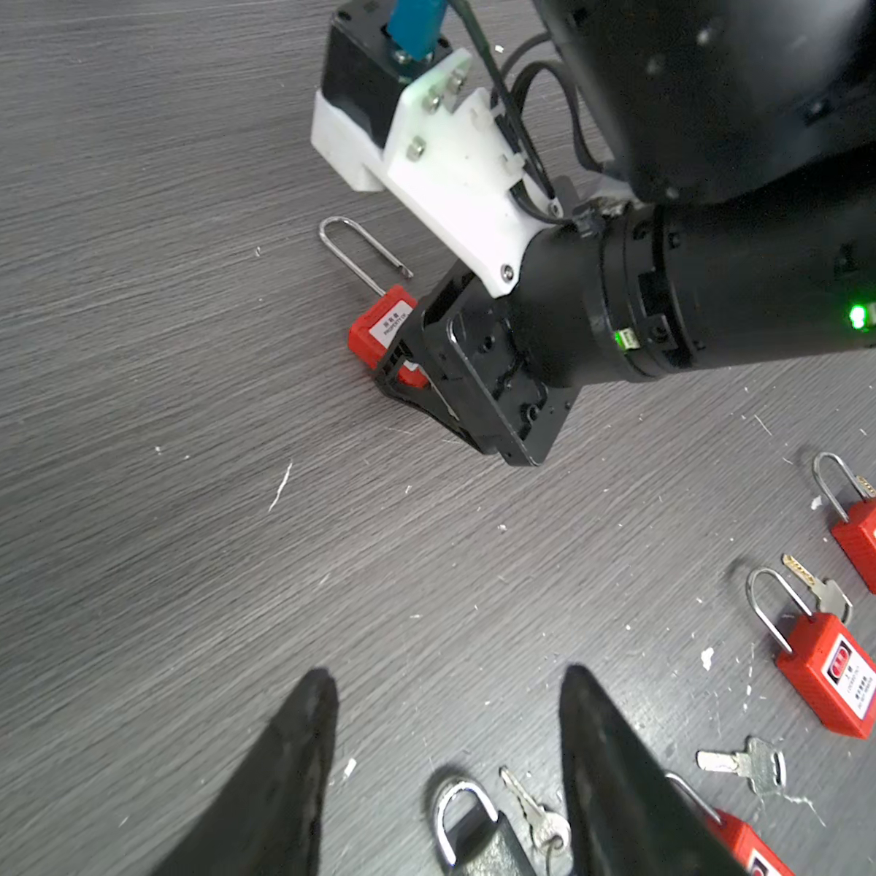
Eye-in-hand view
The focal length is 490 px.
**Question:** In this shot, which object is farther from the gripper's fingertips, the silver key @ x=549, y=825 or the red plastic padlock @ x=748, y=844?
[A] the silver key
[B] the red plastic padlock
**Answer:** [B]

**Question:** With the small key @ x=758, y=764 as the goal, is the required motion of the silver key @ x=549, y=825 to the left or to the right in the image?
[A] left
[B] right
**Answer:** [B]

